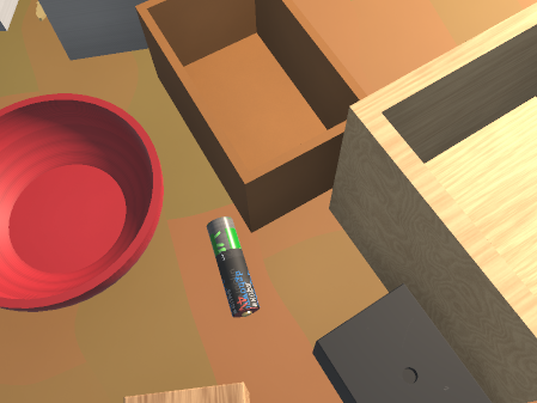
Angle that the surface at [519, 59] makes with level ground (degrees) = 90
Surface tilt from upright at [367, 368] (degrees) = 90
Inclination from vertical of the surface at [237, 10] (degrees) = 0
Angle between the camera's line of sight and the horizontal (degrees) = 67
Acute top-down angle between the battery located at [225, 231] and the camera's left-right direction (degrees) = 72
